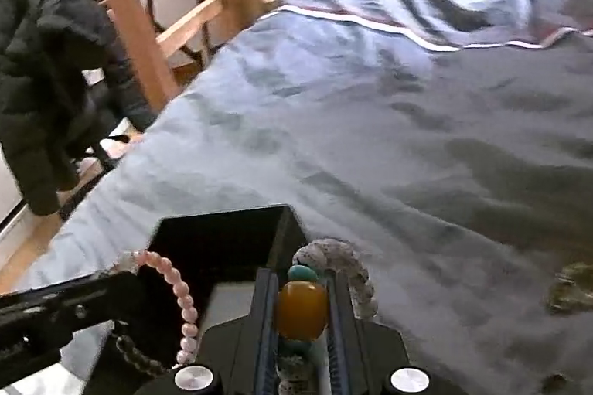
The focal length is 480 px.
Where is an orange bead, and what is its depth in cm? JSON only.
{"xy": [301, 317], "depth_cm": 11.2}
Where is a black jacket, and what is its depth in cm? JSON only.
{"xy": [22, 35], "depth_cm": 116.1}
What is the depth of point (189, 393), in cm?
7.4
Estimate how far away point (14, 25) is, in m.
1.154
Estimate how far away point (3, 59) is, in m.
1.169
